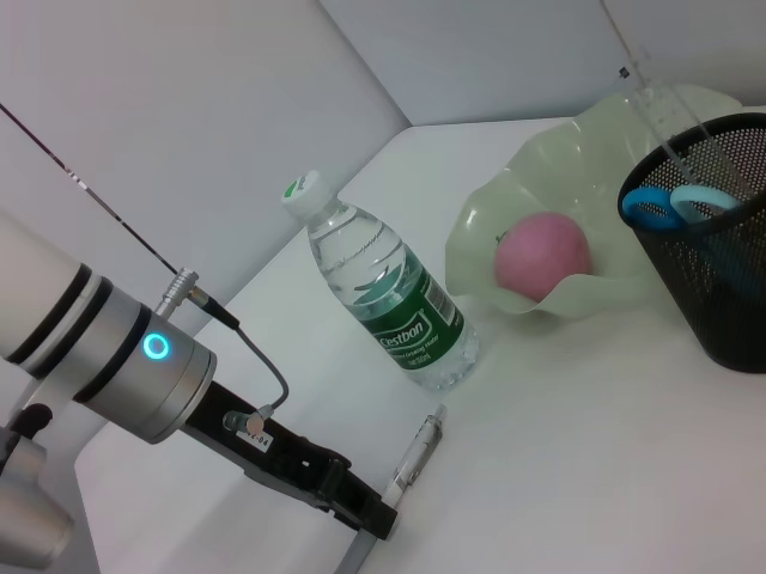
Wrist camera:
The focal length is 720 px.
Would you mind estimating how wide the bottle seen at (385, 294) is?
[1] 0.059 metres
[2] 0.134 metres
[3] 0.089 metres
1

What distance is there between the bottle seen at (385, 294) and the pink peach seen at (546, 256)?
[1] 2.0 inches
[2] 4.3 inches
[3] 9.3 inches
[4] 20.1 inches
2

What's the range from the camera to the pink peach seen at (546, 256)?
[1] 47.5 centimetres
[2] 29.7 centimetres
1

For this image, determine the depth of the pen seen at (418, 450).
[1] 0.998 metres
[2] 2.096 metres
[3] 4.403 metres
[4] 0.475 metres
4

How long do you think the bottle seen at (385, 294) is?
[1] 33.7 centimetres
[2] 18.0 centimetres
2

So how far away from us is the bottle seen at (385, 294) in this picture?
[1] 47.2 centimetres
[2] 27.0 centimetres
1

